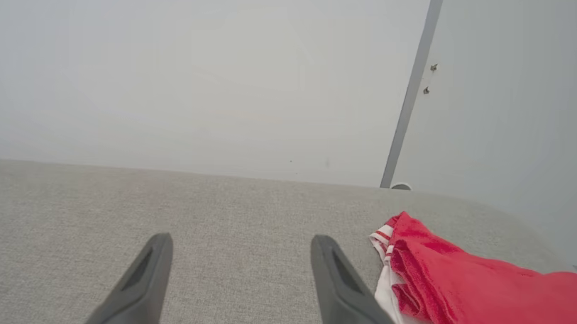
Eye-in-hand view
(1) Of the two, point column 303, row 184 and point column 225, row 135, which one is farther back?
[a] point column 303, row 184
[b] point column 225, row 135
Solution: b
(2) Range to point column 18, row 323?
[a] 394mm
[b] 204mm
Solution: b
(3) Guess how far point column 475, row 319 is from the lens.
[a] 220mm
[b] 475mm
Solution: a
